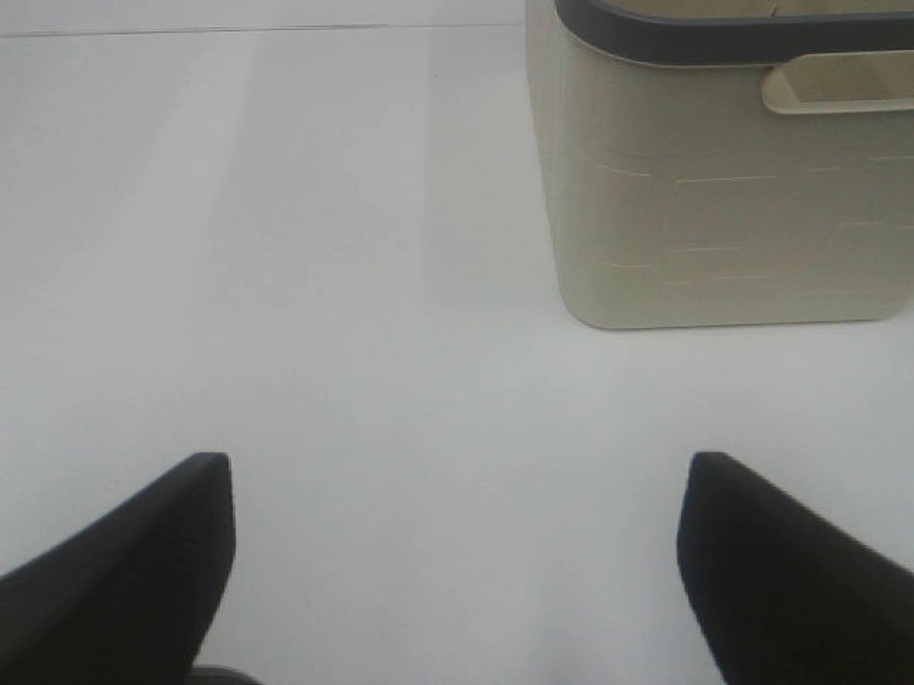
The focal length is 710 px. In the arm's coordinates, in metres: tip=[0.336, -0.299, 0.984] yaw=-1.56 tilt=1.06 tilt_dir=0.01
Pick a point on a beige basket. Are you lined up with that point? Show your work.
Beige basket: at (713, 200)
Spot straight below the gripper: below the picture
Error right in the picture: about 0.135 m
Error up in the picture: about 0.228 m
Picture right, in the arm's axes = (cos(yaw), sin(yaw)) = (cos(-1.56), sin(-1.56)) = (0.011, -1.000)
Picture up, in the arm's axes = (-sin(yaw), cos(yaw)) = (1.000, 0.011)
Move = error right * picture right + error up * picture up = 0.135 * (0.011, -1.000) + 0.228 * (1.000, 0.011) = (0.229, -0.132) m
Goal = tip + move = (0.336, -0.299) + (0.229, -0.132) = (0.565, -0.431) m
Length of the move = sqrt(0.229^2 + (-0.132)^2) = 0.264 m
Lined up (within 0.02 m)? 0.264 >= 0.02, so no
